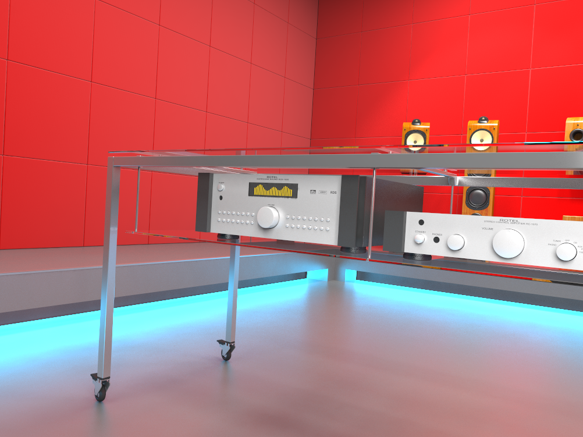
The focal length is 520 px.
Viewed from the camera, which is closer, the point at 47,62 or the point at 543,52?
the point at 47,62

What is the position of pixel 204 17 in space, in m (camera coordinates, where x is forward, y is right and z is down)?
(3.87, -0.65, -1.50)

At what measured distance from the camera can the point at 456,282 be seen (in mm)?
3567

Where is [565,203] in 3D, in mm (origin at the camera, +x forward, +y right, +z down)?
(3898, 2067, -114)

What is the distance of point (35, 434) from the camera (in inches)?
47.6

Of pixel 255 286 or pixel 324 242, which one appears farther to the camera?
pixel 255 286

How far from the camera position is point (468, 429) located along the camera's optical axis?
1.38 meters

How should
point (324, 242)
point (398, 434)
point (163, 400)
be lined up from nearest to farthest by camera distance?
1. point (324, 242)
2. point (398, 434)
3. point (163, 400)

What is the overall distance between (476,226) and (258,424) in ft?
2.61

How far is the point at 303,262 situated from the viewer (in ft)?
12.2

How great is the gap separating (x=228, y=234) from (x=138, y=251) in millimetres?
1973

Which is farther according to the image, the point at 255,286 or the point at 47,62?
the point at 255,286

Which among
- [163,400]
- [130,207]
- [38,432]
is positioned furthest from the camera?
[130,207]

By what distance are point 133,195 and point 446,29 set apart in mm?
2966

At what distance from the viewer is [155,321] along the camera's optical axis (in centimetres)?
239

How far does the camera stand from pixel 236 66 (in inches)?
165

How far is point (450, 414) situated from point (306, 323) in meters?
1.12

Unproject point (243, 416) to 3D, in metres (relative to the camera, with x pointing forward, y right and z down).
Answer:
(1.38, -0.13, 0.53)

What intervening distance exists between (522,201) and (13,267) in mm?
3561

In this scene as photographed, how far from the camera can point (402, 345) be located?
2.22 meters

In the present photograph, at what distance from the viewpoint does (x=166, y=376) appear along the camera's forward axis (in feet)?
5.45

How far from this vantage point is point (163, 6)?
11.6ft

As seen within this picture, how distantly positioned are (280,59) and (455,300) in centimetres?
263
